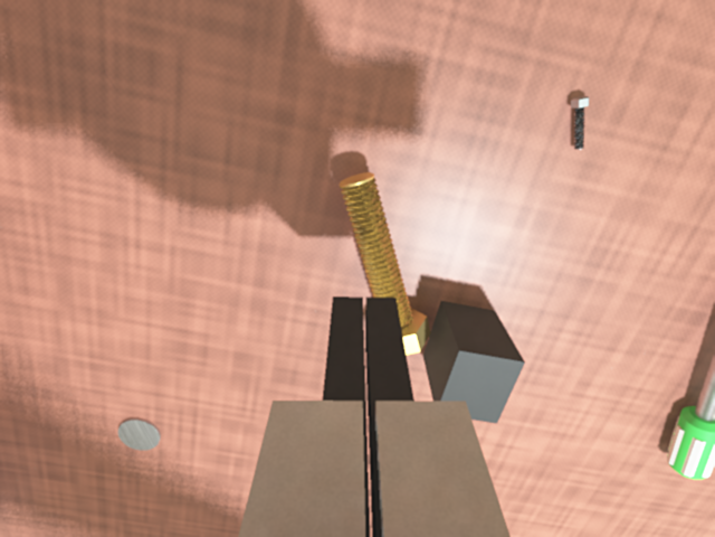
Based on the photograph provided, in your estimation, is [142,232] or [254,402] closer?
[142,232]

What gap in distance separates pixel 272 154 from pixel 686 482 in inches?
12.71

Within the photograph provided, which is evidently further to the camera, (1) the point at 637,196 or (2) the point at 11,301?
(2) the point at 11,301

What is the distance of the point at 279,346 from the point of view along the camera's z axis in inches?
8.85

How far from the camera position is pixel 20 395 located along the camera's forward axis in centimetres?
24.0

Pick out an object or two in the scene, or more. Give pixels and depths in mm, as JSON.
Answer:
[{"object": "bolt", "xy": [381, 255], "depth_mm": 182}, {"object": "coin", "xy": [139, 434], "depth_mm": 249}, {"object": "block", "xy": [472, 360], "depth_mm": 176}]

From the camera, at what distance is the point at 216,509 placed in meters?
0.28

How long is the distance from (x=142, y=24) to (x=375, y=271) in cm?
13.5

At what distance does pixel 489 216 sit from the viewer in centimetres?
19.4

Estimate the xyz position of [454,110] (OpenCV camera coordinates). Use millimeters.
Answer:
(40, -66, 175)

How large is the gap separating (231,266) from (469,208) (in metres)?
0.12

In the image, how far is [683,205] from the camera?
0.19 meters

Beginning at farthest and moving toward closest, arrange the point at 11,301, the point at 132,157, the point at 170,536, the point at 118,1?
1. the point at 170,536
2. the point at 11,301
3. the point at 132,157
4. the point at 118,1

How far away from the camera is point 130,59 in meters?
0.17

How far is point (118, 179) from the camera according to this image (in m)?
0.19

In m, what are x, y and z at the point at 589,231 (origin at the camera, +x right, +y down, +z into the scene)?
(0.109, -0.018, 0.197)

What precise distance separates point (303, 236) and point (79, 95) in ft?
0.36

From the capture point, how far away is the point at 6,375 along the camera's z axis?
23.4cm
